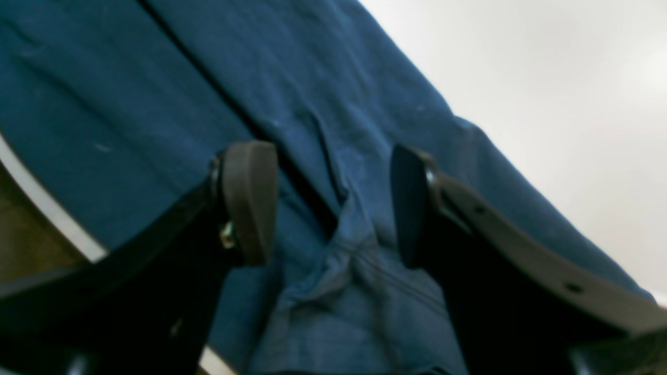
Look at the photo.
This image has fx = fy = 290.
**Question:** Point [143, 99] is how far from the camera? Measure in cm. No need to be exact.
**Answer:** 17 cm

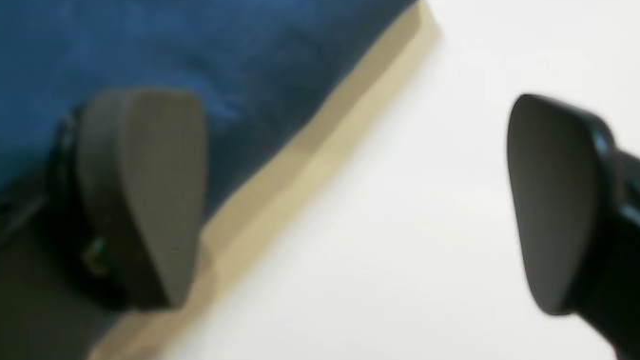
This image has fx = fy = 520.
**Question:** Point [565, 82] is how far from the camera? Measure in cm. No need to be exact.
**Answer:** 23 cm

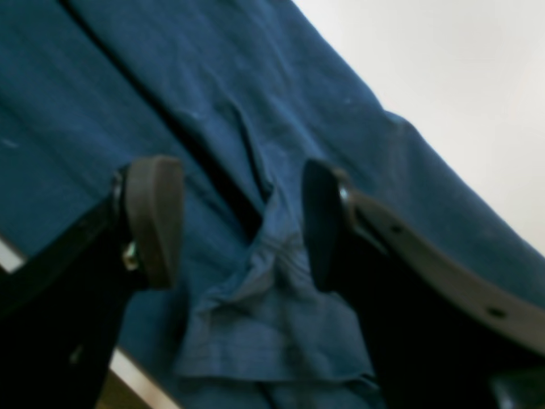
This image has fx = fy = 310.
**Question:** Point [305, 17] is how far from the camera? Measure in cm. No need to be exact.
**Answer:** 18 cm

